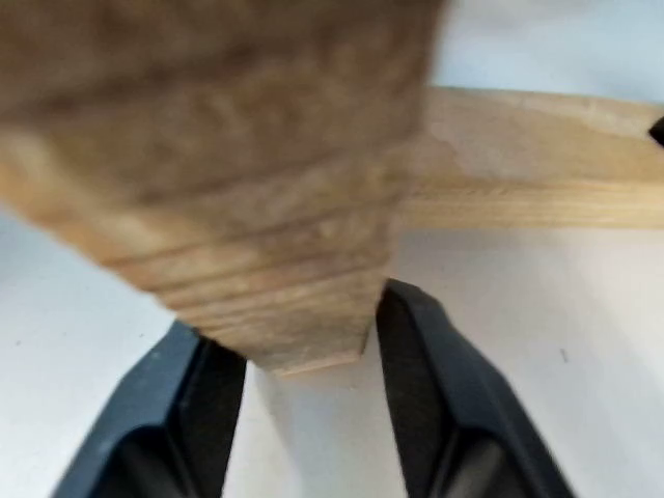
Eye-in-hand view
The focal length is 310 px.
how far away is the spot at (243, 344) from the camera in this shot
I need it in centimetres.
Roughly 7 centimetres.
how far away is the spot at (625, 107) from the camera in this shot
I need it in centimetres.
Roughly 13 centimetres.
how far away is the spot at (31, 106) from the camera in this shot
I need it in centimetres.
Roughly 3 centimetres.
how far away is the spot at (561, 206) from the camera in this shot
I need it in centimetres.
Roughly 11 centimetres.
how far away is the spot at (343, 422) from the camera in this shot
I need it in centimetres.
Roughly 9 centimetres.
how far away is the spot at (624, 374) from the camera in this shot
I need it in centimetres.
Roughly 10 centimetres.
